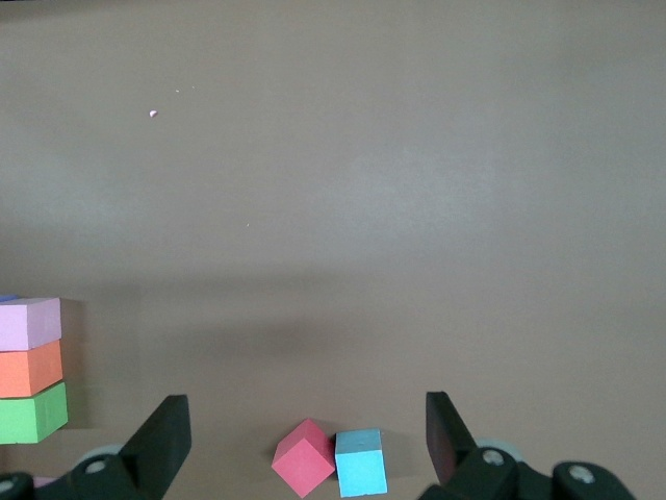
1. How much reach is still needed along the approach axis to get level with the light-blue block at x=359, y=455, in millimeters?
Estimated 328 mm.
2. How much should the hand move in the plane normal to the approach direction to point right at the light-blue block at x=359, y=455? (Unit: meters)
You'd move 0.045 m to the right and 0.244 m down.
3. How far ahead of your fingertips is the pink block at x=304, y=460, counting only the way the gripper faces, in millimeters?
327 mm or so.
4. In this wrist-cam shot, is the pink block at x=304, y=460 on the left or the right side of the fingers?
Left, no doubt.
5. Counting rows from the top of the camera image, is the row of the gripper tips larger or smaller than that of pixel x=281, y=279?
The row number is larger for the gripper tips.
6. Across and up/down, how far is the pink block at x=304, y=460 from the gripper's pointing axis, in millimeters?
To center the pink block at x=304, y=460 on the tool axis, the gripper moves 26 mm to the left and 250 mm down.
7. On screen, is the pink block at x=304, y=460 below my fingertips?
Yes.
